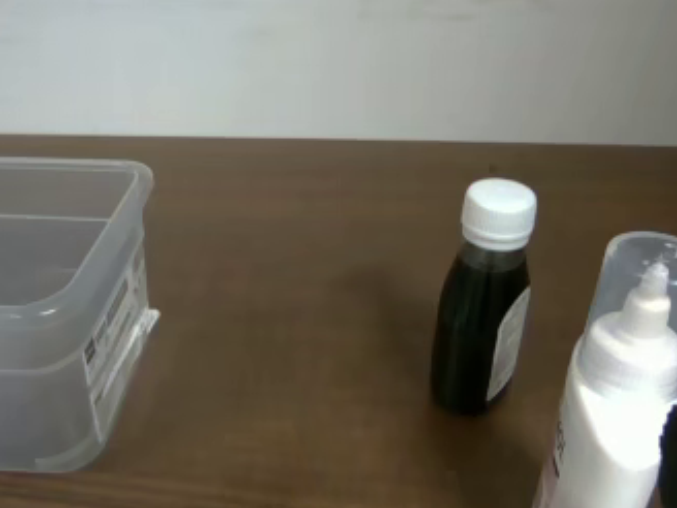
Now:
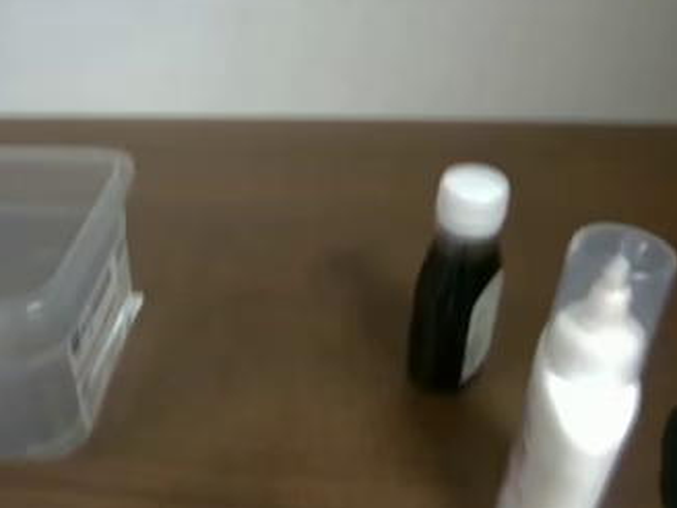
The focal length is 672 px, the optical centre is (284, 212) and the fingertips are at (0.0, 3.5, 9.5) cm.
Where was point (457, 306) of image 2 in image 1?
[481, 324]
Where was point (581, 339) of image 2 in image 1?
[617, 351]
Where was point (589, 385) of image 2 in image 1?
[625, 400]
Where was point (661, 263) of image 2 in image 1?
out of view
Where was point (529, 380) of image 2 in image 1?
[563, 395]
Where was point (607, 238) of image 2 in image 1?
[646, 246]
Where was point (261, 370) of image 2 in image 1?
[278, 388]
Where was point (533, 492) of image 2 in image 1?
out of view
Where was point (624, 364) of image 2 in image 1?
[663, 378]
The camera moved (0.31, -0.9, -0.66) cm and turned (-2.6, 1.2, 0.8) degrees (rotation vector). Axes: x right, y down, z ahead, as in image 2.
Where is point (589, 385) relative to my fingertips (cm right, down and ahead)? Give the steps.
Match in image 1: (625, 400)
Lens distortion: small
Corrected for the turn = (625, 400) rotated by (2.6, -1.2, -0.8) degrees = (606, 361)
Shift in y = 361 − 385 = -24 px
Pixels from centre = 361 − 212 = 149 px
Depth = (focal length × move down − pixels from centre × move ahead) / shift = (672 × (-0.9) − 149 × (-0.66)) / (-24) = (-604.8 − (-98.34)) / (-24) = -506.46 / (-24) = 21.1 cm
Right of the camera = (x − centre x) × depth / focal length = (589 − 284) × 21.1 / 672 = 9.6 cm
Down from the camera = (y − centre y) × depth / focal length = (385 − 212) × 21.1 / 672 = 5.4 cm
Offset = (right, down, depth) − fingertips = (9.6, 5.4, 21.1) − (0.0, 3.5, 9.5) = (9.6, 1.9, 11.6) cm
Between the fingers? no
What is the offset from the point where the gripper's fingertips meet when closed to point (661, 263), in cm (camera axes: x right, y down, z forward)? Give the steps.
Match in image 1: out of view, so can't triangulate
Estimated depth ≈ 18.8 cm
Right of the camera = (x − centre x) × depth / focal length = (661 − 284) × 18.8 / 672 = 10.5 cm
Down from the camera = (y − centre y) × depth / focal length = (263 − 212) × 18.8 / 672 = 1.4 cm
Offset = (right, down, depth) − fingertips = (10.5, 1.4, 18.8) − (0.0, 3.5, 9.5) = (10.5, -2.1, 9.3) cm
Between the fingers? no
